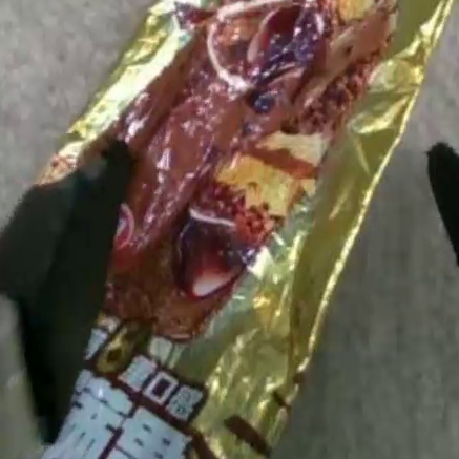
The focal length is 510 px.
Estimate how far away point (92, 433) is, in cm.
11.9
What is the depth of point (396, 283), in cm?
12.9
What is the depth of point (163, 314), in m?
0.123
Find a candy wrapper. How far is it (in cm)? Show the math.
Location: (262, 89)
Edges: (112, 75), (373, 190)
Size in the image = sqrt((373 - 112)**2 + (190 - 75)**2) = 285 px
Actual size ~ 7.2 cm
Depth = focal length * actual size / size in the image = 510 * 7.2 / 285 = 12.9 cm
